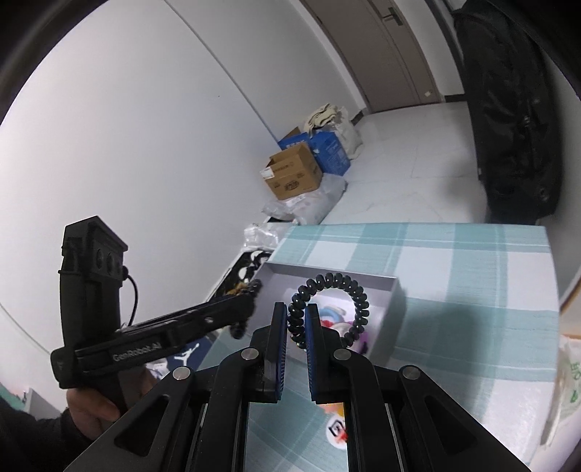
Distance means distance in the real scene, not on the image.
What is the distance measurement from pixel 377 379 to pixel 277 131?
59.15 inches

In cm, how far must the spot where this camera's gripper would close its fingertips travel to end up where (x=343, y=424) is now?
13.3

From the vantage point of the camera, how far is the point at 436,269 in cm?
22.4

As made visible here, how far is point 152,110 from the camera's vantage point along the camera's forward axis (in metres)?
0.74

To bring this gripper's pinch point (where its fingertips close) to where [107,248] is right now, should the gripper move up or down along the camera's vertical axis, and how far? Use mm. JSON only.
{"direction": "up", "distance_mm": 39}

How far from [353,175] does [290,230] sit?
3.435 feet

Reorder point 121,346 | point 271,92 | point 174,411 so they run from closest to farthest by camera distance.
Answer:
point 174,411
point 121,346
point 271,92

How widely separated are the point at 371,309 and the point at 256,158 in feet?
3.92

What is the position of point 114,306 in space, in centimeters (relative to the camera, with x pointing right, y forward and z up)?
(-15.0, 13.5, -4.5)

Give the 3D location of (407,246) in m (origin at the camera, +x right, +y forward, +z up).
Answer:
(0.147, 0.270, 0.007)

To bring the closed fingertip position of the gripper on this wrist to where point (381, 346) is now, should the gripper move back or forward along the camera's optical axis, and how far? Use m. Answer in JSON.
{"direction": "forward", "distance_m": 0.036}

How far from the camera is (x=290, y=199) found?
1.21 m

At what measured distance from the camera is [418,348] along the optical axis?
0.588 feet

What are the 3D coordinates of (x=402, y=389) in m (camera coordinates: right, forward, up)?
(0.037, 0.060, -0.048)

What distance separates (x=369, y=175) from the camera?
1.23 m

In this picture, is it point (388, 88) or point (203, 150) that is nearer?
point (203, 150)

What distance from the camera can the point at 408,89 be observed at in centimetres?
159.3

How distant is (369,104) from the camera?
197.7 centimetres

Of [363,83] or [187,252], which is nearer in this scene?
[187,252]

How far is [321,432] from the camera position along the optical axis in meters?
0.17

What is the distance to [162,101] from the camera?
76.5 cm

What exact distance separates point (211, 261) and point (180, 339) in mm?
1061

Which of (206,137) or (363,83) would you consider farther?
(363,83)

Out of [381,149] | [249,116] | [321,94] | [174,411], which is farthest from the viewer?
[321,94]

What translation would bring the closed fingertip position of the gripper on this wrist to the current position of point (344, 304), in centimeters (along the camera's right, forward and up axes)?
(5.7, 13.3, -2.7)

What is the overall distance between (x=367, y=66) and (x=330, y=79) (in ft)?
1.51

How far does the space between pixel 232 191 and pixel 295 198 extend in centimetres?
34.0
